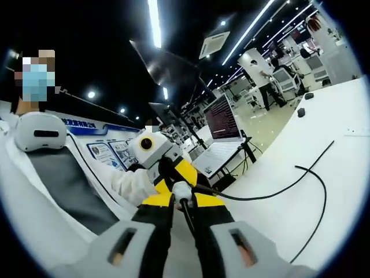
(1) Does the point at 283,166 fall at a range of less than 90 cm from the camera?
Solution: Yes.
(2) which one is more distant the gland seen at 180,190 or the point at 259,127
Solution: The point at 259,127.
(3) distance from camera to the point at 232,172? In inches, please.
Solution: 76.0 in.
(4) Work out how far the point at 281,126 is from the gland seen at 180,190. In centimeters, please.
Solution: 274.2 cm.
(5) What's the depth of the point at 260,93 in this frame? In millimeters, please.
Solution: 3174 mm.
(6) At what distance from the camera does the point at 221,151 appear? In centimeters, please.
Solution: 62.9 cm.
